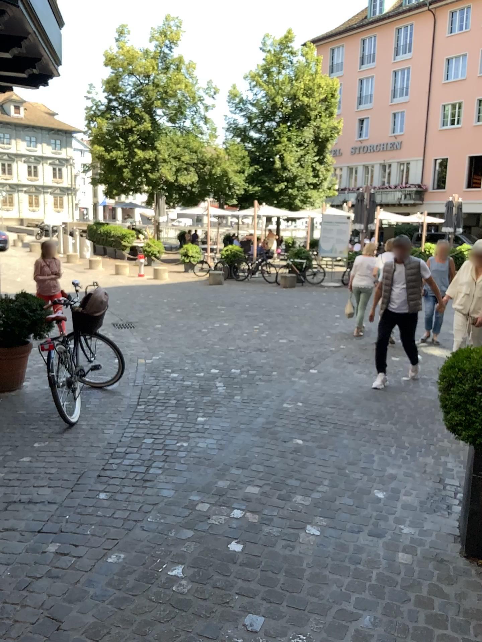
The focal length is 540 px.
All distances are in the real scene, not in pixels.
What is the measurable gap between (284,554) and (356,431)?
2010 mm

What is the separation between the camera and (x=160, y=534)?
9.76ft

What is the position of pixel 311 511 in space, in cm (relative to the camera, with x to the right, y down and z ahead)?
(42, 116, 325)

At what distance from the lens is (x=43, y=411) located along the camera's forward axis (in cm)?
493

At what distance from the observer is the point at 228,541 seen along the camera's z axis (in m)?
2.91

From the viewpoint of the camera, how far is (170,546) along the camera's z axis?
112 inches

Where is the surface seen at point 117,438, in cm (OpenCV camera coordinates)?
(-100, 96, 434)

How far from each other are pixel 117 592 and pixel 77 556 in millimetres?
372

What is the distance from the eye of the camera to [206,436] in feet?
14.6

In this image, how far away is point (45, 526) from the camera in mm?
3014

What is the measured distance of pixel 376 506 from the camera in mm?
3338

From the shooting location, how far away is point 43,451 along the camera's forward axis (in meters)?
4.05

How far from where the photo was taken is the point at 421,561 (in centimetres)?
276

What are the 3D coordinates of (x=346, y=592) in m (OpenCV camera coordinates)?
(0.49, 1.27, 2.52)

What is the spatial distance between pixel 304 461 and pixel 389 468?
61cm
